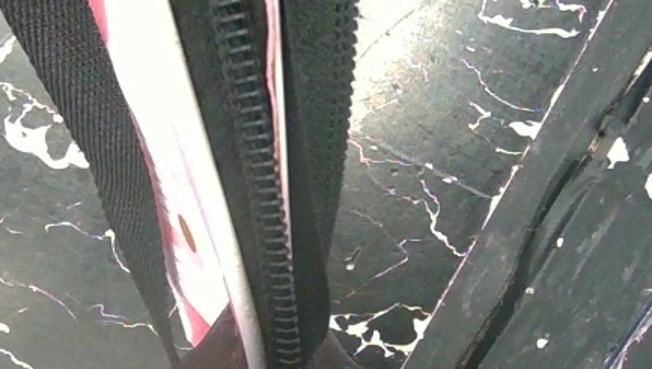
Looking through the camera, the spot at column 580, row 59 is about 285mm away.
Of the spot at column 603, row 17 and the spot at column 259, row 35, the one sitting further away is the spot at column 603, row 17.
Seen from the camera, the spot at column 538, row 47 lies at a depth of 279mm.
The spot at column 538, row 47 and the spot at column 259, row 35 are 219mm apart.
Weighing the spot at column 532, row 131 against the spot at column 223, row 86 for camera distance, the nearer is the spot at column 223, row 86.
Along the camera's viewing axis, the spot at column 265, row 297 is 98mm out.
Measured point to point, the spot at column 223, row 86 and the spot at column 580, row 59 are 236mm apart.
